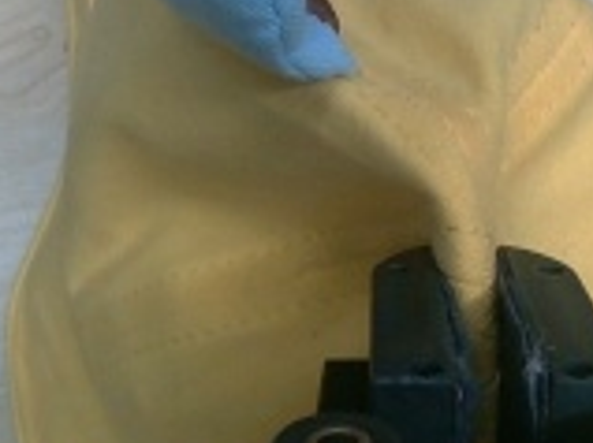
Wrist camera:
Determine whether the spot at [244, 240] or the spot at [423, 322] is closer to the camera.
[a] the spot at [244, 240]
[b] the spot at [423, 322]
[b] the spot at [423, 322]
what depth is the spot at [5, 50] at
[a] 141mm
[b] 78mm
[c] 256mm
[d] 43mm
[c] 256mm
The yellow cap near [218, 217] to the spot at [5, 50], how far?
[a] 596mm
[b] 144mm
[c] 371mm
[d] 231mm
[b] 144mm
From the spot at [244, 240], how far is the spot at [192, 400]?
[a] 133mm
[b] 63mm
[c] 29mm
[c] 29mm
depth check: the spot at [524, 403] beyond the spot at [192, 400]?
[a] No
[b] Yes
[a] No
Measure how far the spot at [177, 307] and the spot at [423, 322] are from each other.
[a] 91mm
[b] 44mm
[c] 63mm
[c] 63mm
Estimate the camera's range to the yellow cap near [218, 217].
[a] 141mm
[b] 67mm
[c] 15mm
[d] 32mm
[a] 141mm
